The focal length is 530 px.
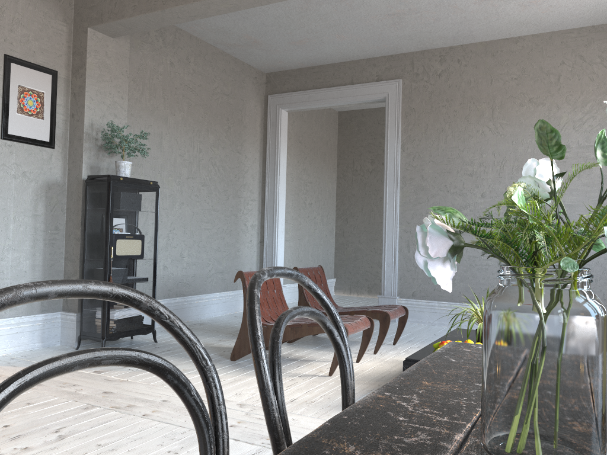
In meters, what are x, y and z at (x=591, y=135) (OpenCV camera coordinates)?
(2.78, -0.96, 5.49)

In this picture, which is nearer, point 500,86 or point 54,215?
point 54,215

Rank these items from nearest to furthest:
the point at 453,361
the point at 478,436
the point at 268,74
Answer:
the point at 478,436
the point at 453,361
the point at 268,74

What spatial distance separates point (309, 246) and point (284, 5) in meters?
4.21

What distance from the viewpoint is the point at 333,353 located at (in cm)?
451

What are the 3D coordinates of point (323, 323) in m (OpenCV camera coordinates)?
(-0.01, 0.21, 1.14)

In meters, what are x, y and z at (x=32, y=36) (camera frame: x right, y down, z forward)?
(-2.43, -1.58, 4.34)

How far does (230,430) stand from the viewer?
8.65 feet

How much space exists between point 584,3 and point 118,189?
4622 millimetres

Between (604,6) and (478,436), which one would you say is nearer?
(478,436)

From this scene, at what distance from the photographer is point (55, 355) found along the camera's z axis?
164 inches

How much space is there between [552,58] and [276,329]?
226 inches

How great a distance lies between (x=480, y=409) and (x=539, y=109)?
5592 mm

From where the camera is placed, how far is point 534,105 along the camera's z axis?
18.9 ft

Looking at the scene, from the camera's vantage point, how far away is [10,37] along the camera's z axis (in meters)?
4.18

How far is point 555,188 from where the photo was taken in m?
0.62

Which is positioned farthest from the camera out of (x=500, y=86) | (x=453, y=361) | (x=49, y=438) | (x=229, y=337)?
(x=500, y=86)

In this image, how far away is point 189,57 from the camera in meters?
6.02

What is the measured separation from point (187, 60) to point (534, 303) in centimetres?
605

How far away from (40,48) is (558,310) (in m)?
4.94

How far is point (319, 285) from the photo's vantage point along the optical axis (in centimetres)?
512

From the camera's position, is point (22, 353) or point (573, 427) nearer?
point (573, 427)

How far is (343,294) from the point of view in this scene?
9.31 meters
